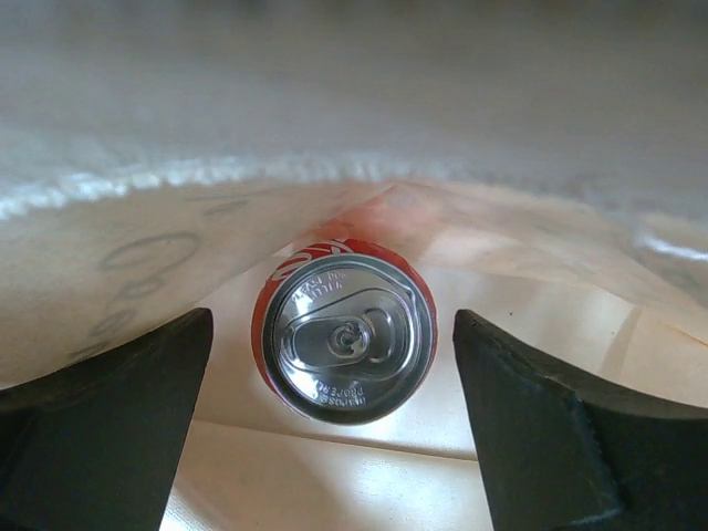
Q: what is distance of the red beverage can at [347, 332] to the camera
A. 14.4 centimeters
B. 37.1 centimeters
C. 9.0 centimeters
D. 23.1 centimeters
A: A. 14.4 centimeters
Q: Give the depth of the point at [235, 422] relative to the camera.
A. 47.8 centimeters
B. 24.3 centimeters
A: B. 24.3 centimeters
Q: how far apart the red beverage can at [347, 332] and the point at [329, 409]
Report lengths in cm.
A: 2.6 centimeters
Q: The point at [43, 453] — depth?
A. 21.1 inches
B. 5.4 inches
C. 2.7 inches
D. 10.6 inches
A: C. 2.7 inches
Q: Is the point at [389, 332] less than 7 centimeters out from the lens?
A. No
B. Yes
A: A. No
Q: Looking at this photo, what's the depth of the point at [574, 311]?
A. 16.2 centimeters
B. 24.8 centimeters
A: B. 24.8 centimeters
